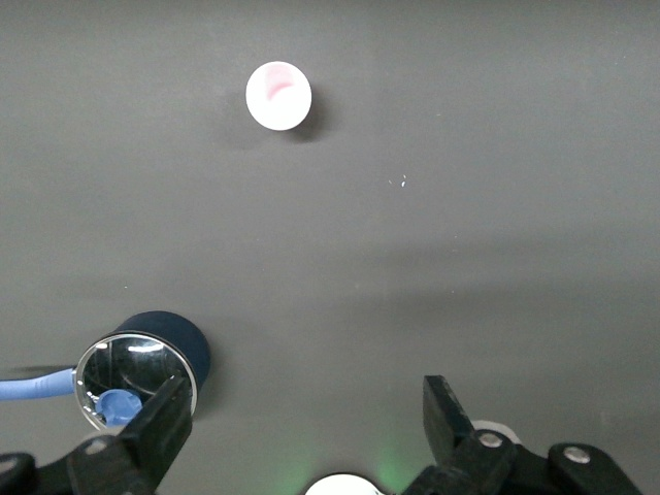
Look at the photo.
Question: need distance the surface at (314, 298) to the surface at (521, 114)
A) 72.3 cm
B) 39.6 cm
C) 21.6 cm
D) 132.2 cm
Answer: B

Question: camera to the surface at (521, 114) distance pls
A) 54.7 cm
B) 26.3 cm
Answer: A

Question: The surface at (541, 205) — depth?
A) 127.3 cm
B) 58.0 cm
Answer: B

